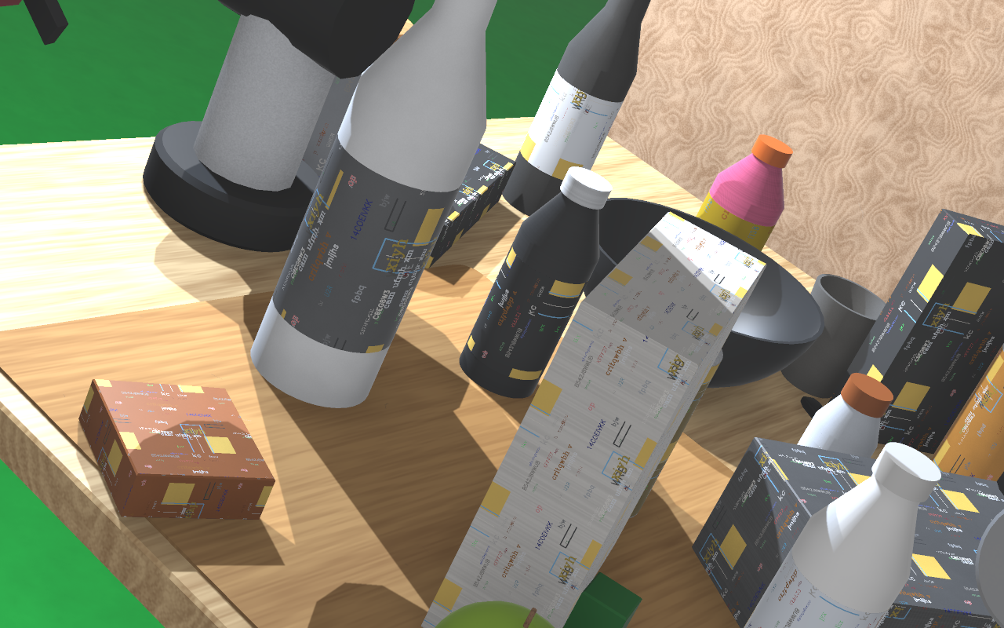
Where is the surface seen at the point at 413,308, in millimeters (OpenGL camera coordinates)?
(-60, 3, -1142)

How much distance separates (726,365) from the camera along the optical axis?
1.159 meters

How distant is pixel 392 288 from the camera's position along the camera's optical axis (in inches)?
37.62

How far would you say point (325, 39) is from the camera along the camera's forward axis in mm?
1047

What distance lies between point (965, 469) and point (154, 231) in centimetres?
59.8

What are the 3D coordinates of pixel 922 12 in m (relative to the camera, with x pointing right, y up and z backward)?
(0.360, 0.258, -1.436)

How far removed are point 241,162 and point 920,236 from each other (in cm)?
64.3

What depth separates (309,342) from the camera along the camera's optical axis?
965 millimetres

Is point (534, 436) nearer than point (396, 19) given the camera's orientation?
Yes

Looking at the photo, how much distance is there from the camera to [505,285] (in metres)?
1.064

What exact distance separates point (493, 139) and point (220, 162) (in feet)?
1.406

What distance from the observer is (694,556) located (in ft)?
3.314

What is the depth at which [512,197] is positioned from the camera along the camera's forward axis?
138.0 cm

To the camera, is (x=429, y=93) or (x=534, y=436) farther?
(x=429, y=93)

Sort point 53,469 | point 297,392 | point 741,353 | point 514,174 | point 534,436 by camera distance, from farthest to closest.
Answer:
point 514,174 → point 741,353 → point 297,392 → point 53,469 → point 534,436

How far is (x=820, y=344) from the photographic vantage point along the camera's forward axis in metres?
1.275

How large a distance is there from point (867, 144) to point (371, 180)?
69.0cm

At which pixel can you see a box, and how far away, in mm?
(937, 330), 1223 mm
